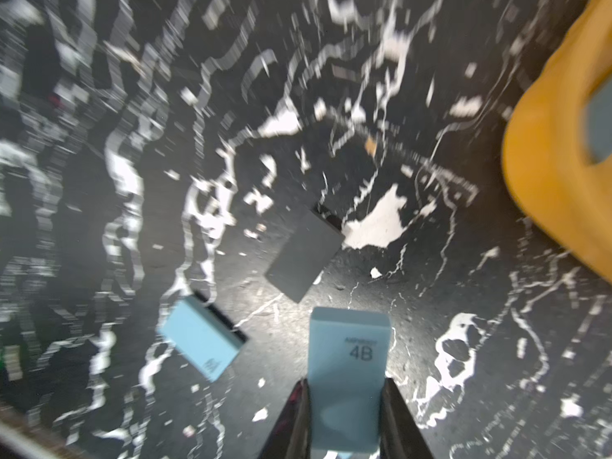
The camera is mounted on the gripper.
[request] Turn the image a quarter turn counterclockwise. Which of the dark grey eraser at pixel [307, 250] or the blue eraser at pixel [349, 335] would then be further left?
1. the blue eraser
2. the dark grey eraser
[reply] 2.
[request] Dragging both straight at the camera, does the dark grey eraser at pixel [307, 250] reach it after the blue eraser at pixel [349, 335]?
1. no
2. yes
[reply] 2.
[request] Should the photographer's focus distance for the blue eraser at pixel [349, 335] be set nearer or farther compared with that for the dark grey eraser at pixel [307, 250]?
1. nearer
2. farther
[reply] 1.
